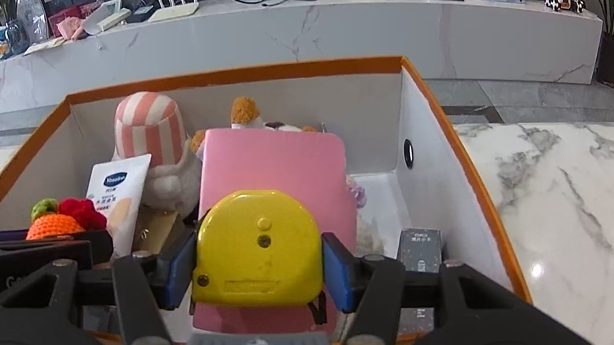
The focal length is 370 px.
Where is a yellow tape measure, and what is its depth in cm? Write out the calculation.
Position in the image: (258, 248)
Endpoints: (197, 249), (320, 249)
Size in the image = 320 - 197 = 123 px
Real size ≈ 4.1 cm
Depth = focal length * real size / size in the image = 370 * 4.1 / 123 = 12.3 cm
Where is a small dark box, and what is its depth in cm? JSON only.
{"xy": [421, 243], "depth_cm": 18.8}
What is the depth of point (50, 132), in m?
0.272
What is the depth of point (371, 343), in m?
0.058
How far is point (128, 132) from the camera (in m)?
0.242
